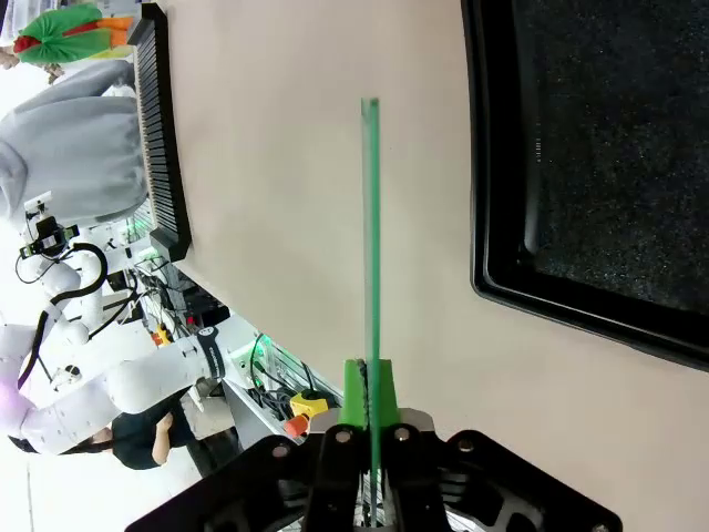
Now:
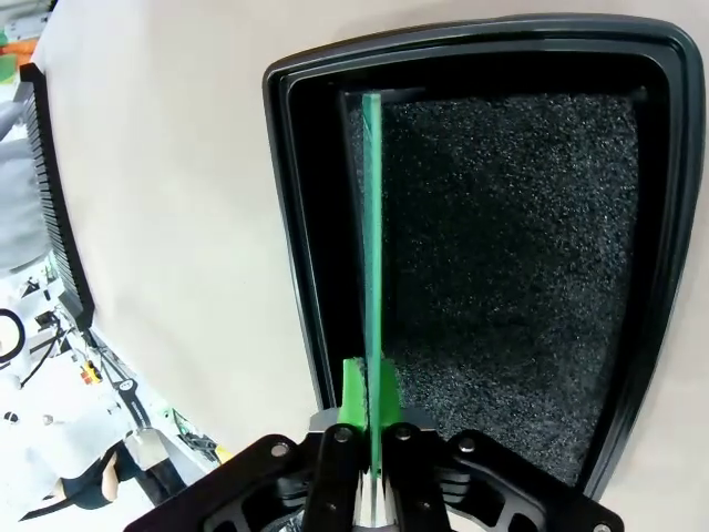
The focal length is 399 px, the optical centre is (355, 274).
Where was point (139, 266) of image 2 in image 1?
[261, 172]
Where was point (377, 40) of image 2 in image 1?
out of view
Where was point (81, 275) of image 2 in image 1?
[181, 205]
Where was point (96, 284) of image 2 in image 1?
[199, 212]
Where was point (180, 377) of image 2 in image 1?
[282, 291]
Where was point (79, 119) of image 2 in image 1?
[209, 42]
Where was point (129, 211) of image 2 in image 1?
[260, 115]
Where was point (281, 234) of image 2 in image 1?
[441, 91]
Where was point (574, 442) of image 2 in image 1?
out of view
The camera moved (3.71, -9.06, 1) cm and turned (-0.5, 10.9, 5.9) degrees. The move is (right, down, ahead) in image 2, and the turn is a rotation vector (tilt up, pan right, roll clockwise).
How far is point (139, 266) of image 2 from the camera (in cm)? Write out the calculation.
Match in image 1: (261, 172)
Lens distortion: too large to triangulate
Depth ≈ 37.2 cm
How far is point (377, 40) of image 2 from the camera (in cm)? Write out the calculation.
Match in image 1: out of view, so can't triangulate
Depth ≈ 10.2 cm
